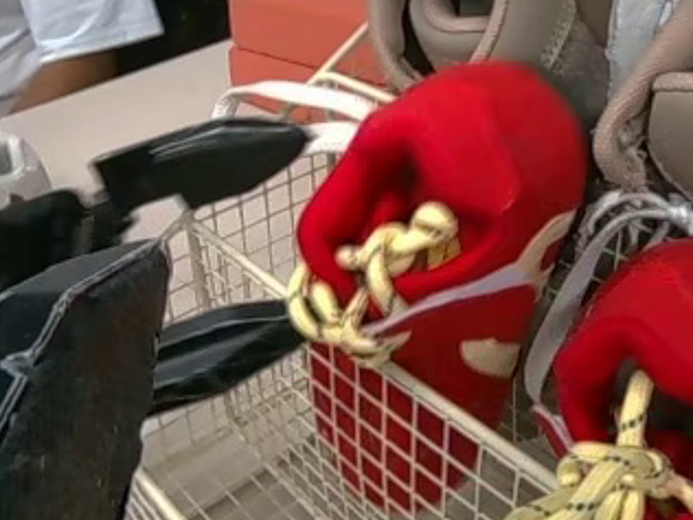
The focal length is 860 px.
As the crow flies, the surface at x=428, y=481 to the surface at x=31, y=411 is 215 millimetres.
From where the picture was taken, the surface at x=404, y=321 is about 223 millimetres away.
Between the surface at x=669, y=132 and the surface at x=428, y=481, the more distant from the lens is the surface at x=428, y=481.
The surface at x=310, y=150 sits 297 millimetres from the camera.
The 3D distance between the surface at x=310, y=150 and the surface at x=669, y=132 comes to 129 millimetres.
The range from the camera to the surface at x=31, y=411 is 69 millimetres.
